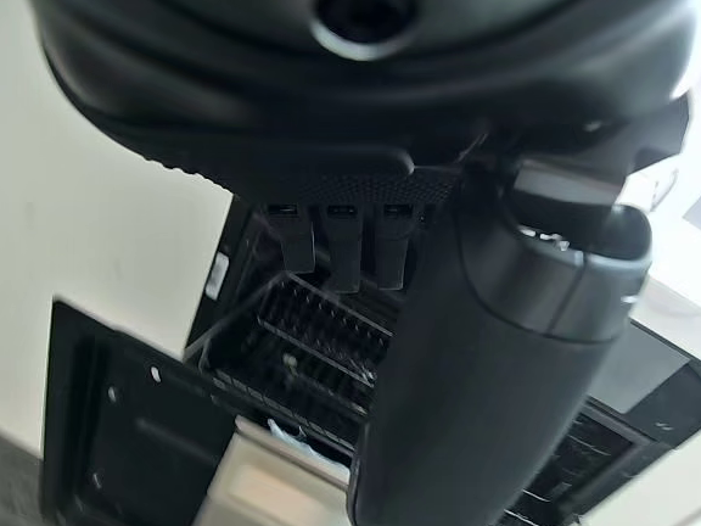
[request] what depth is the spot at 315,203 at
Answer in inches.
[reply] 3.7
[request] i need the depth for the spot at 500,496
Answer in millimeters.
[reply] 75
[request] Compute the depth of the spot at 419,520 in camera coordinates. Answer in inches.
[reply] 3.3
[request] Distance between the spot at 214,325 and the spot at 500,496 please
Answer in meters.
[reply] 0.464
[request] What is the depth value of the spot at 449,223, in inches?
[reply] 2.5
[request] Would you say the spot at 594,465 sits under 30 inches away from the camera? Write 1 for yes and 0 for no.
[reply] 1
